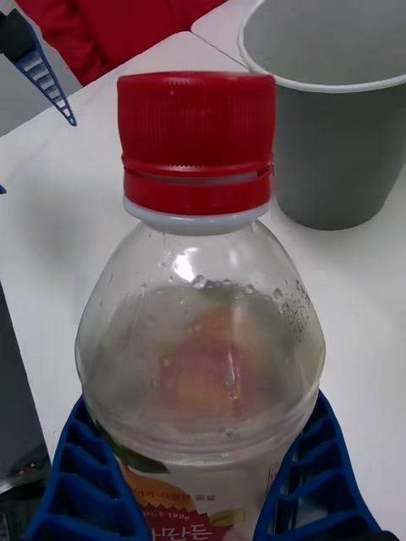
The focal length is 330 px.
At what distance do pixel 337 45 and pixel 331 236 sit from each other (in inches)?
9.12

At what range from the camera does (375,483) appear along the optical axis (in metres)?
0.314

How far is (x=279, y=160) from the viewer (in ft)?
1.277

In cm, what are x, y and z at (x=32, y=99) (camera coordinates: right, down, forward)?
(-65.4, -68.2, 128.7)

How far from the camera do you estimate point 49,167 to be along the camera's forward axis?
0.665 meters

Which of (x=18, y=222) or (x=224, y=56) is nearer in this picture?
(x=18, y=222)

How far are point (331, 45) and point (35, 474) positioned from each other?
0.759m

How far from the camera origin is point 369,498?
0.310 metres

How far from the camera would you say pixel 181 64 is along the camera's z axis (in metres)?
0.723

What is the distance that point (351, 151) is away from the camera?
32.1 cm

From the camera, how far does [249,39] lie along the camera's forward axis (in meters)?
0.334

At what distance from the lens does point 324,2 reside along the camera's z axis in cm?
36.3

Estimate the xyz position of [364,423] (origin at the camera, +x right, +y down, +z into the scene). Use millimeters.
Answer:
(170, 156, 339)

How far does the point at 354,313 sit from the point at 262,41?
325mm

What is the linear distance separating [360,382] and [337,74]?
0.381m

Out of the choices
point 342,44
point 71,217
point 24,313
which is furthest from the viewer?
point 71,217

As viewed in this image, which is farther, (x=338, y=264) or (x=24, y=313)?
(x=24, y=313)

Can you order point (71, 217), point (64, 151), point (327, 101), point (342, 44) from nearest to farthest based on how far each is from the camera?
1. point (327, 101)
2. point (342, 44)
3. point (71, 217)
4. point (64, 151)

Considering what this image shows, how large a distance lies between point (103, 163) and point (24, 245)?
0.211 m

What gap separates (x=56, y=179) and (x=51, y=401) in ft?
1.378

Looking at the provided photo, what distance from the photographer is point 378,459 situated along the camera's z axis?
0.322 metres

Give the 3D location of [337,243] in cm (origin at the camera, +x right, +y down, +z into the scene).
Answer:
(18.3, -4.0, 44.2)

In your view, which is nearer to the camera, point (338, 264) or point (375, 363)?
point (375, 363)
